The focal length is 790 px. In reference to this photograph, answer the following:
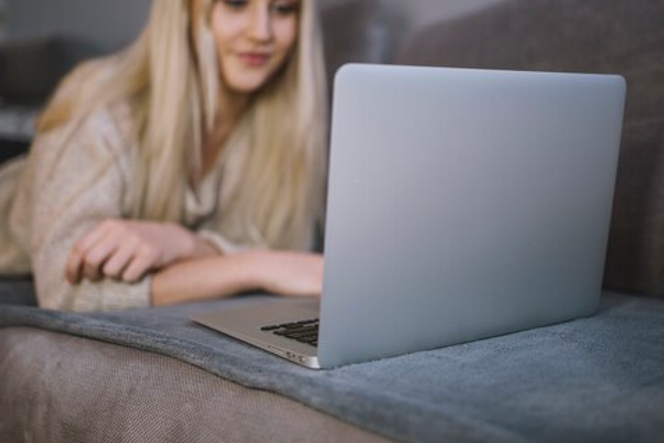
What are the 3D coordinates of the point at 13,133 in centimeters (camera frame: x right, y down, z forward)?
(-81, -22, 198)

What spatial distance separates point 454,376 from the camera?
615 mm

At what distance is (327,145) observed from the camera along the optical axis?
4.95 ft

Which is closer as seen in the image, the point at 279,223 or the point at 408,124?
the point at 408,124

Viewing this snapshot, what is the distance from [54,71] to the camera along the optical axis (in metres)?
2.17

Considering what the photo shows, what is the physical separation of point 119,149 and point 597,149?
70 cm

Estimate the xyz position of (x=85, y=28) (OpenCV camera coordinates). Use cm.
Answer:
(-82, -65, 261)

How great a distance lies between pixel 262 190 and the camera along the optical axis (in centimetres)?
138

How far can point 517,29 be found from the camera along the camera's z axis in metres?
1.16

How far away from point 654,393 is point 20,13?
295 cm

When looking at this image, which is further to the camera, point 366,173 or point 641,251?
point 641,251

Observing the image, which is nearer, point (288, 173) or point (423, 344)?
point (423, 344)

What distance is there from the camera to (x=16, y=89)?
7.37 ft

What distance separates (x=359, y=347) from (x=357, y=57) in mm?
955

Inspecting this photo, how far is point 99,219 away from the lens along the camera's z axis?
112cm

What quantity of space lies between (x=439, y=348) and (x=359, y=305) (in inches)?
4.5

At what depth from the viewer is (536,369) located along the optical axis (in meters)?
0.64

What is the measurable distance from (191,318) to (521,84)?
42 centimetres

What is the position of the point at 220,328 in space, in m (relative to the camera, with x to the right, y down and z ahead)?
(-0.11, 0.11, 0.79)

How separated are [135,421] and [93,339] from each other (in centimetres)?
13

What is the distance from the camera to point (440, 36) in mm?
1278

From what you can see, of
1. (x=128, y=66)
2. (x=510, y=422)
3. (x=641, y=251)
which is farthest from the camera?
(x=128, y=66)

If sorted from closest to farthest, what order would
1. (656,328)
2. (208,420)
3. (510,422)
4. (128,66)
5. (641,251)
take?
(510,422) → (208,420) → (656,328) → (641,251) → (128,66)
